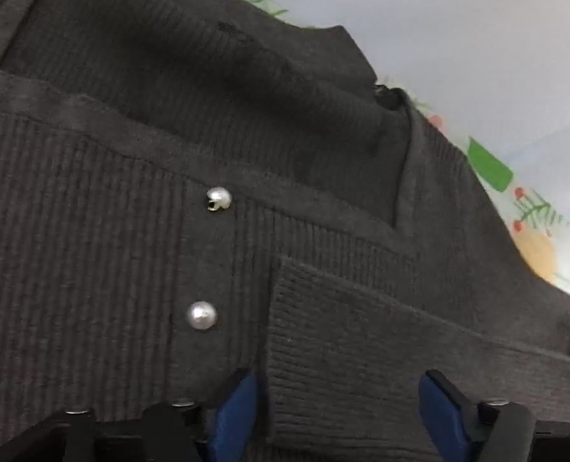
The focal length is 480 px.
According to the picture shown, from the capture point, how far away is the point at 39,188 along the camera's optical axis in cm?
14.7

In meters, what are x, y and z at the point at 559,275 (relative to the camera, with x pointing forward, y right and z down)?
(0.363, 0.236, 0.036)

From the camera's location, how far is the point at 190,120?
20.1cm

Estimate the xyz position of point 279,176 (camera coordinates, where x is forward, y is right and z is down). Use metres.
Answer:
(0.216, -0.002, -0.024)

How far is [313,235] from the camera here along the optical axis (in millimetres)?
213

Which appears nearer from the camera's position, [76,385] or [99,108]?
[76,385]

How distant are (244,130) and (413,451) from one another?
0.511 ft

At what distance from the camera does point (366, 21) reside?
34.3 cm

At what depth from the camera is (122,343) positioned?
143mm

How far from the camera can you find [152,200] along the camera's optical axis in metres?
0.17

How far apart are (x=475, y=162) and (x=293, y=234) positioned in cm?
21.6

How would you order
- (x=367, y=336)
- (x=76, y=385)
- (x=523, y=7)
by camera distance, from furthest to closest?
(x=523, y=7)
(x=367, y=336)
(x=76, y=385)

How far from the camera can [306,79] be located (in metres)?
0.23

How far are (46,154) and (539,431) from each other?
169mm

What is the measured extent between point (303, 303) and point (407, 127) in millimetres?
153

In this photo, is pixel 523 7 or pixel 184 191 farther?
pixel 523 7

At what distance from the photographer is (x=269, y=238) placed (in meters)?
0.20
